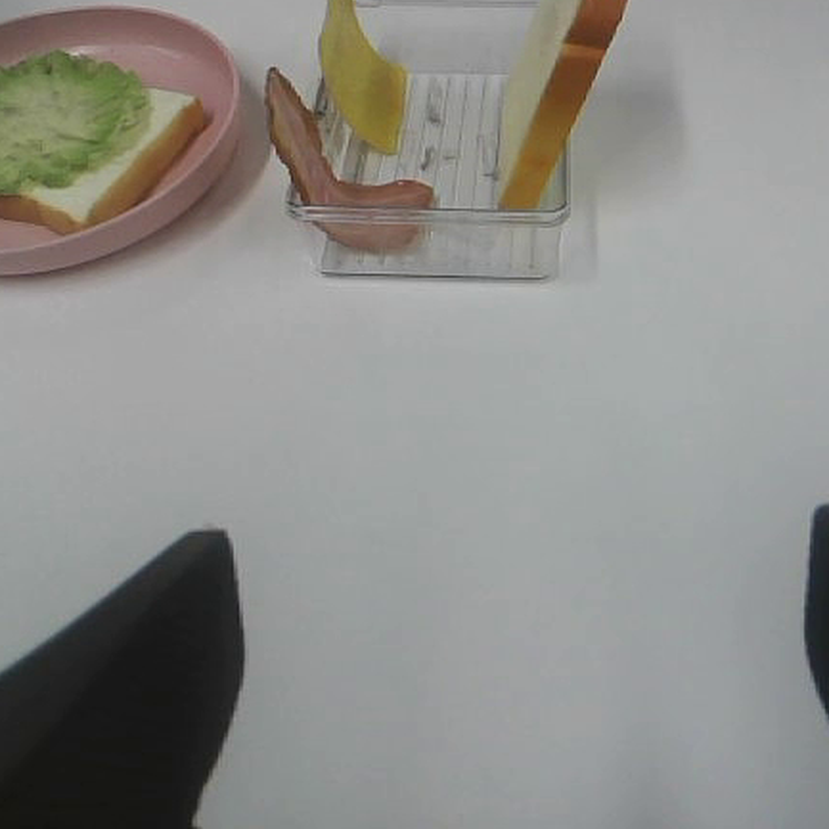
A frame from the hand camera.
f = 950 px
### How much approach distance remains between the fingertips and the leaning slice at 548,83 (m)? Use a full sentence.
The fingertips would come level with the leaning slice at 548,83 after a forward move of 0.349 metres.

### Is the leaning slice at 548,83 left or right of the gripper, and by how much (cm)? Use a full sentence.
The horizontal offset in the image from the tool tip to the leaning slice at 548,83 is 2.5 centimetres to the right.

